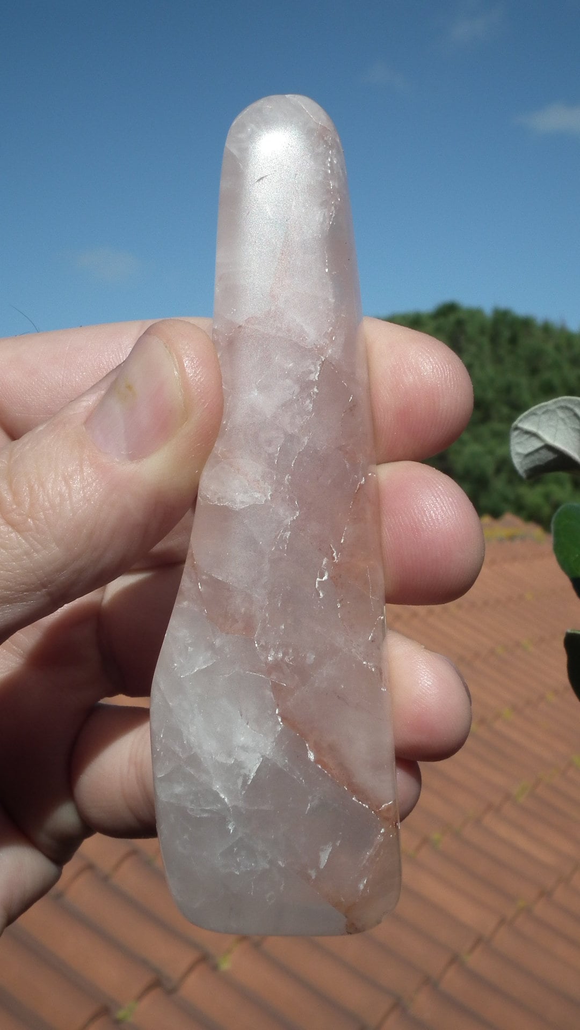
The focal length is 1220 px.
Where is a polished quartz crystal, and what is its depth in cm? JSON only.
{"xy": [281, 572], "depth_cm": 15.2}
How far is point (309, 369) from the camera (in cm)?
15.6
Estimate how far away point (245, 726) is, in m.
0.15
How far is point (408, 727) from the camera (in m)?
0.18
